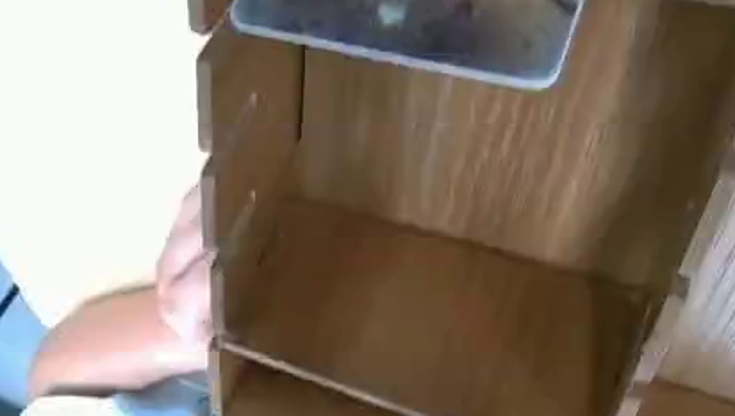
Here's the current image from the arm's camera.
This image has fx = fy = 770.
Q1. How far from the camera would you say the surface at (653, 136) is?
A1. Seen from the camera, the surface at (653, 136) lies at a depth of 18.3 cm.

Q2. Tell me the distance from the camera to the surface at (639, 149).
A2. Relative to the camera, the surface at (639, 149) sits at a depth of 18.6 cm.

Q3. What's the distance from my viewpoint to the surface at (366, 240)?
A3. Looking through the camera, the surface at (366, 240) is about 21.8 cm away.

Q4. What distance separates the surface at (416, 143) from the camera?
A4. From the lens, the surface at (416, 143) is about 20.5 cm away.

Q5. Range to the surface at (368, 116)?
A5. As far as I can tell, the surface at (368, 116) is 20.5 cm from the camera.

